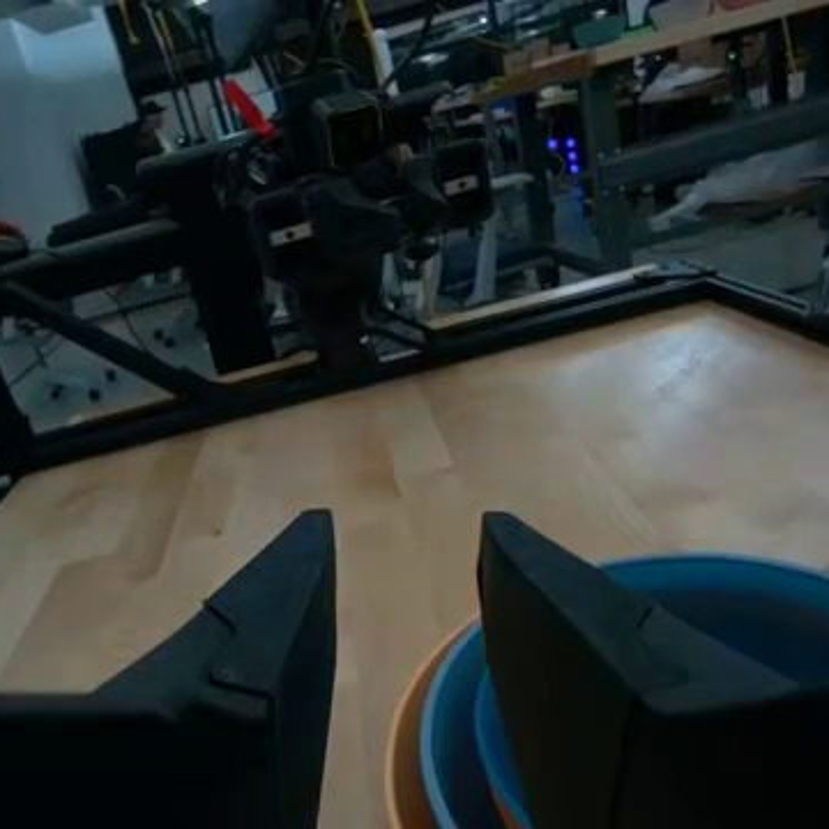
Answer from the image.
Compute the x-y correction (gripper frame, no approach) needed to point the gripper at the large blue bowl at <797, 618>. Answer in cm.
Right: 14.2 cm; down: 9.0 cm.
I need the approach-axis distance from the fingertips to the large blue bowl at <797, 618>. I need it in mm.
~108 mm.
